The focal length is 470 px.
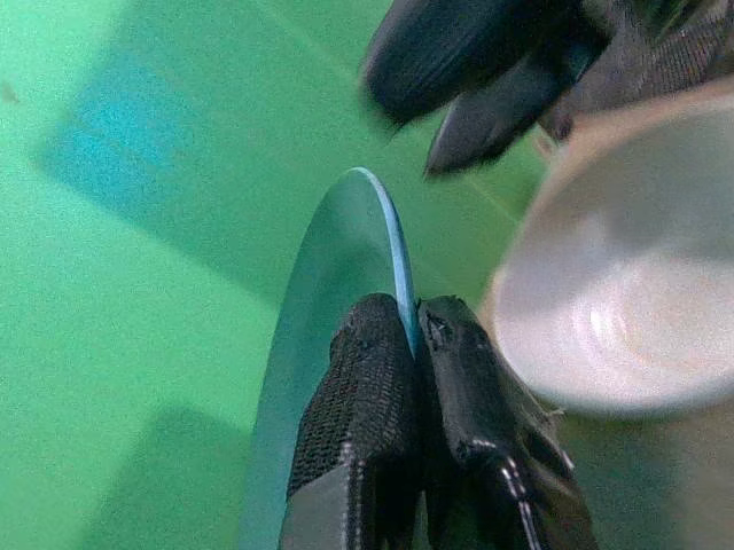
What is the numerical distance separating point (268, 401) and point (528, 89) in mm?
208

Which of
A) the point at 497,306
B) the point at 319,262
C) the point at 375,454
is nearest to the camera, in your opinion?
the point at 375,454

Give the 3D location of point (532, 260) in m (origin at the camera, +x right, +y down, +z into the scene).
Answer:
(0.097, -0.008, 0.278)

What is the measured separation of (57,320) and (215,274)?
0.095m

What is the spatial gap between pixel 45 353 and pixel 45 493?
86mm

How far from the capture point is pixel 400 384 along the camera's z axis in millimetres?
67

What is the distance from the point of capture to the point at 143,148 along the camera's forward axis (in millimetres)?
294

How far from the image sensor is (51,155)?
10.86 inches

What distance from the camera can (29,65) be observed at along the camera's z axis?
10.65 inches

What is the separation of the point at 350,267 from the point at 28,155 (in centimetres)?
22.2

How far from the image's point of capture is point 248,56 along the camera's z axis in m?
0.313

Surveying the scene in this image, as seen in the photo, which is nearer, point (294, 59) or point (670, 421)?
point (670, 421)

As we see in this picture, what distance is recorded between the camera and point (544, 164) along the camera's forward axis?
0.392 m

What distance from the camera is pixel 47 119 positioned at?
275 mm

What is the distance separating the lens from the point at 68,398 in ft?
0.925

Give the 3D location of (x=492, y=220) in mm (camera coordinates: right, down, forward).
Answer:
(99, -43, 377)

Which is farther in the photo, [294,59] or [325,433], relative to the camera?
[294,59]

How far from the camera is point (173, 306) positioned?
302 millimetres

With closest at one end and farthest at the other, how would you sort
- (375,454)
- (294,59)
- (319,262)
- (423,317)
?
(375,454)
(423,317)
(319,262)
(294,59)

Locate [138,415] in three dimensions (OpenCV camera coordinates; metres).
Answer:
(-0.149, 0.091, 0.296)

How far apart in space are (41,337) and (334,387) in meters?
0.283

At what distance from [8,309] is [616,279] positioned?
353 mm

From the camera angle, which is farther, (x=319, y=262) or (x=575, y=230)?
(x=575, y=230)
